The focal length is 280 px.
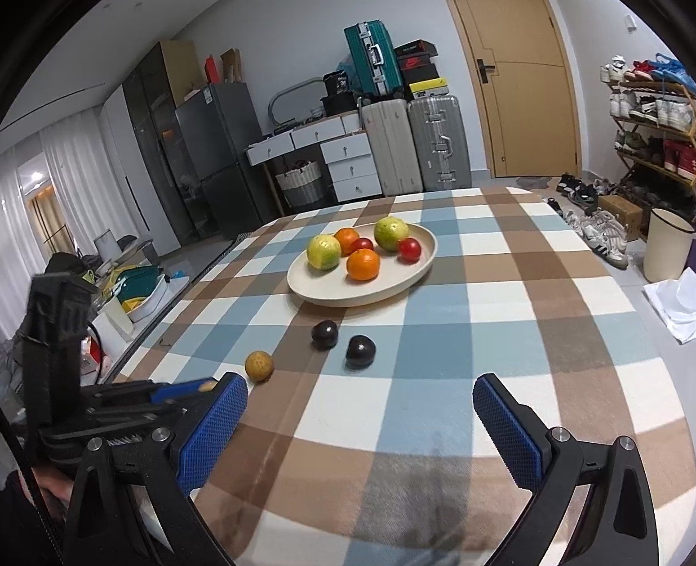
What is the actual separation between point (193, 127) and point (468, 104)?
229.3 centimetres

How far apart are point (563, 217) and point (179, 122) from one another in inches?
116.43

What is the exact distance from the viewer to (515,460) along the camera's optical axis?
6.2 cm

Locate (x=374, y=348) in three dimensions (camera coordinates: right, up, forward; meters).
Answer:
(0.022, -0.054, 0.226)

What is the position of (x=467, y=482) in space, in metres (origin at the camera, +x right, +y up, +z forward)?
(0.071, -0.119, 0.123)

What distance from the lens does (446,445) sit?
149 millimetres

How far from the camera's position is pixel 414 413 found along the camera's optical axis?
0.583ft

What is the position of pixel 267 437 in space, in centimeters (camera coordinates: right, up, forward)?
(-6.6, -12.2, 19.0)

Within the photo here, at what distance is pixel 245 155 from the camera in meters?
2.044

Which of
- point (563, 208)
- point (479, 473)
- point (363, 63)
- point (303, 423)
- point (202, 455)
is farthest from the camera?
point (363, 63)

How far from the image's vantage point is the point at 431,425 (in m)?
0.166

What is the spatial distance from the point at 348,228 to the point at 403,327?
201 millimetres

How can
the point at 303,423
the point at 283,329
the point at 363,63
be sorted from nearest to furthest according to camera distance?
the point at 303,423
the point at 283,329
the point at 363,63

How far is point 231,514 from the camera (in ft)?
0.438

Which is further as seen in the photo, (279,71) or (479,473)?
(279,71)

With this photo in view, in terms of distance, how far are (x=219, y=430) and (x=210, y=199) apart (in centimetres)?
264.1

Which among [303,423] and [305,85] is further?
[305,85]

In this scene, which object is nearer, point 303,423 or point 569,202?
point 303,423

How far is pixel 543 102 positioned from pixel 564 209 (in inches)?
42.91

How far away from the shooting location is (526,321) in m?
0.213

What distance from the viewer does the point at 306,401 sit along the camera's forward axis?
8.40 inches

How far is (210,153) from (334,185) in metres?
1.155

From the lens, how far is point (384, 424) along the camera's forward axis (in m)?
0.177
